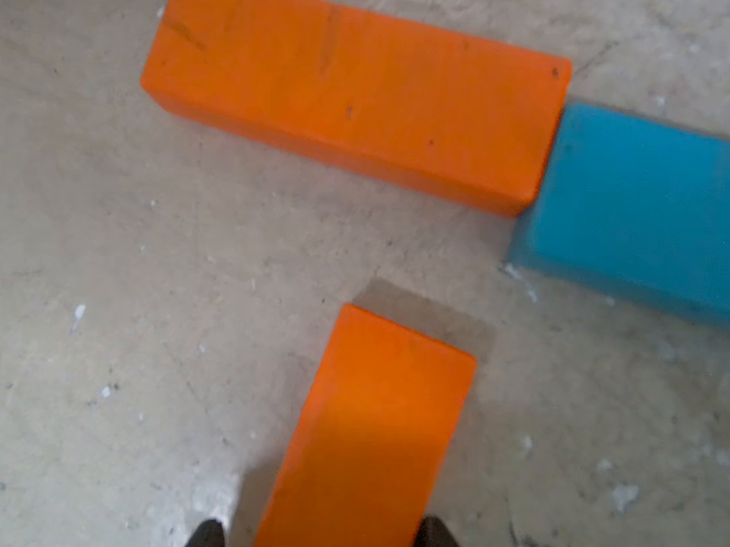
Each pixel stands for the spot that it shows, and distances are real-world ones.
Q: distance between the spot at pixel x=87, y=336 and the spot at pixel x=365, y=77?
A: My estimate is 0.089 meters.
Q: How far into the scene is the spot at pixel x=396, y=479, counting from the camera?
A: It's about 0.090 meters away.
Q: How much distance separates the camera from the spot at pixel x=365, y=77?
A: 0.097 meters from the camera.
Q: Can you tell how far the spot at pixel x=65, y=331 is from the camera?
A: Estimated at 0.106 meters.
